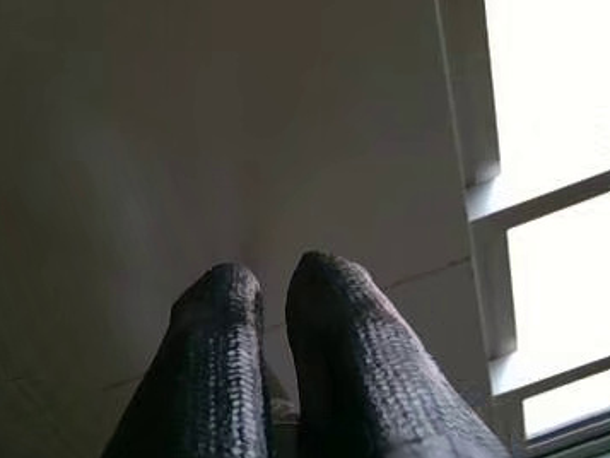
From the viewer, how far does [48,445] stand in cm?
42.9

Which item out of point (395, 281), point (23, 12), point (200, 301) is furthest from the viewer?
point (395, 281)

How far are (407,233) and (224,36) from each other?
15.4cm

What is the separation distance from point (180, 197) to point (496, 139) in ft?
0.781

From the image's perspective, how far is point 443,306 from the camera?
0.427m

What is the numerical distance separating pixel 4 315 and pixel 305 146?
0.183 m

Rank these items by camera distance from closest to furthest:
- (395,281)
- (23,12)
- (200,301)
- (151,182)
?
(200,301) → (23,12) → (151,182) → (395,281)

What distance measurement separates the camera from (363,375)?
0.225 ft

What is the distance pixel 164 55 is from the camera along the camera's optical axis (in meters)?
0.286

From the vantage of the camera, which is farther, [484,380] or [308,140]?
[484,380]

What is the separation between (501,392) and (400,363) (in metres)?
0.556

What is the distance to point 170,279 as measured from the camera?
0.363 m

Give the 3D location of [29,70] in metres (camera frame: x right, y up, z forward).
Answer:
(-0.113, 0.065, 0.274)

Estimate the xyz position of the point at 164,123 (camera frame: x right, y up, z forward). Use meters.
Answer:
(-0.063, 0.047, 0.305)

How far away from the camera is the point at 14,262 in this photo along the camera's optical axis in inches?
13.15

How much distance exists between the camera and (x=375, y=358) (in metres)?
0.070

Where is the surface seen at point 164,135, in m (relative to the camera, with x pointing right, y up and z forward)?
(-0.064, 0.042, 0.309)

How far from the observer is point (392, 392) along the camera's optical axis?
0.222 feet

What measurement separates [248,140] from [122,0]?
3.41 inches

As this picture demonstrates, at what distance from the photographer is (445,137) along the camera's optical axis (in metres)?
0.350

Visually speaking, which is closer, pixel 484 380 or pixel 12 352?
pixel 12 352

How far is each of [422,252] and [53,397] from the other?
0.234 metres
